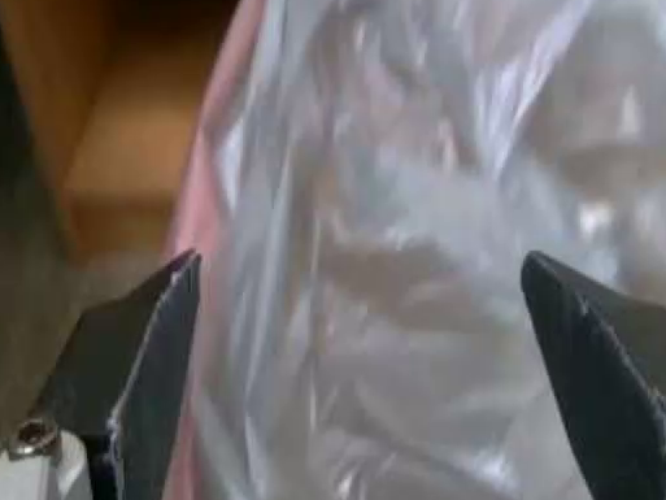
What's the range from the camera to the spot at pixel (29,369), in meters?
0.481
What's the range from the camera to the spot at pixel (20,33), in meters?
0.428
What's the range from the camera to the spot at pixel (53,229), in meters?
0.553
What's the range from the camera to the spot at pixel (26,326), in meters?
0.502
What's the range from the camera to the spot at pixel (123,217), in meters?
0.516
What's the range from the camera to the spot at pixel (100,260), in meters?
0.538
